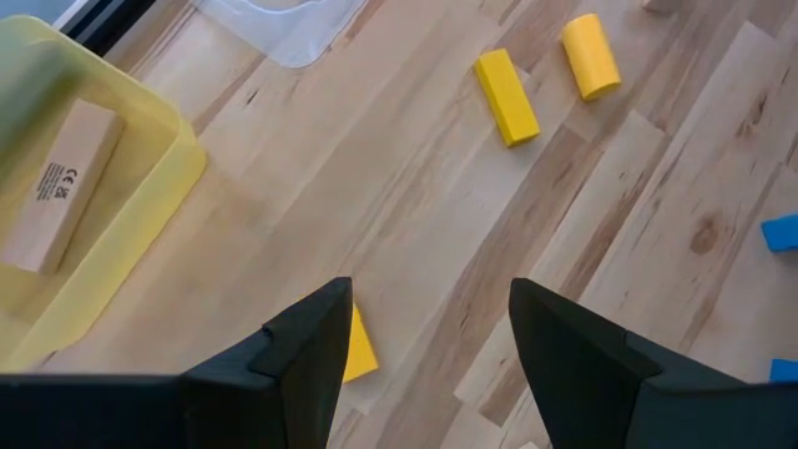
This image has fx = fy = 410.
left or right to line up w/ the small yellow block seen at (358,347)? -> Left
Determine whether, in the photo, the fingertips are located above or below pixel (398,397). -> Above
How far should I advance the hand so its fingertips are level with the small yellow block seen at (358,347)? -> Approximately 14.0 cm
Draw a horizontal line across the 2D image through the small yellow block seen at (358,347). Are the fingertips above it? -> Yes
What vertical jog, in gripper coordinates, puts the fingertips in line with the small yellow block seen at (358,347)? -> 11.9 cm down
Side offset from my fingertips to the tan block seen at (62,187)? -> 24.1 cm left
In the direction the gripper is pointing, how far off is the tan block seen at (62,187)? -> Approximately 16.7 cm
